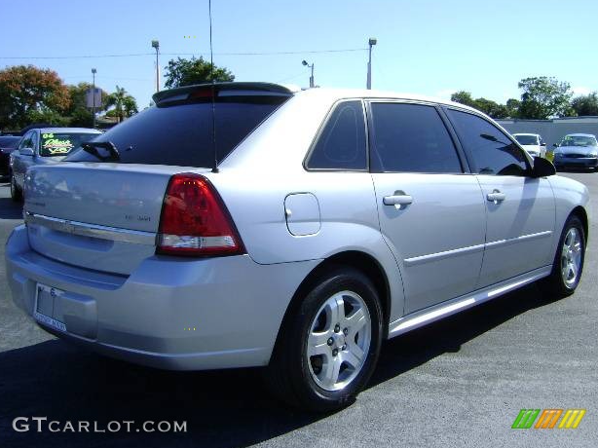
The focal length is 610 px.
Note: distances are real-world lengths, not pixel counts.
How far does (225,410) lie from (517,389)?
166 centimetres

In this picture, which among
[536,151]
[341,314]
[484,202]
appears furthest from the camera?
[536,151]

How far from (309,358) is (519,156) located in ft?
9.01

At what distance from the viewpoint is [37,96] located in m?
72.3

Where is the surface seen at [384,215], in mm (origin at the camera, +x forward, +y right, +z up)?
(3311, 462, 45)

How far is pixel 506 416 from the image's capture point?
3.14 metres

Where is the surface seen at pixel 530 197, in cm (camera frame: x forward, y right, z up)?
(466, 177, 20)

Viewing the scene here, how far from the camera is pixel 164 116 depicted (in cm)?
357

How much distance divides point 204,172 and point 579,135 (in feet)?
91.8

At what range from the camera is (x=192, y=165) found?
2916 mm

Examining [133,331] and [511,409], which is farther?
[511,409]

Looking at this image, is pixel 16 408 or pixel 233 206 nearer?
pixel 233 206

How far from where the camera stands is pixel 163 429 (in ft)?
9.78

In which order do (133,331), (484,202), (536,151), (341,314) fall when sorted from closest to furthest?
(133,331), (341,314), (484,202), (536,151)

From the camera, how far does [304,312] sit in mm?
2889

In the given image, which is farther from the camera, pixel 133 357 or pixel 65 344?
pixel 65 344

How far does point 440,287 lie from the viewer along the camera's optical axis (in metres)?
3.79

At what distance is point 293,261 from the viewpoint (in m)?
2.80

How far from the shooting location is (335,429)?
2.98m

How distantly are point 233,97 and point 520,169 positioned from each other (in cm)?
247

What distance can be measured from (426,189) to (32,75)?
7646 centimetres

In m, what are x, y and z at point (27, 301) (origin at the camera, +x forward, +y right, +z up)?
(3.13, -1.38, -0.39)

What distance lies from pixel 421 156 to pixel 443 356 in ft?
4.32
